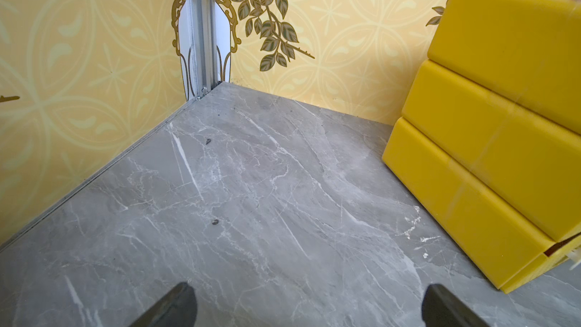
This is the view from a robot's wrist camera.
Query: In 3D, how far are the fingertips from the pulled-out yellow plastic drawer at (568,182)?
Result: 222 mm
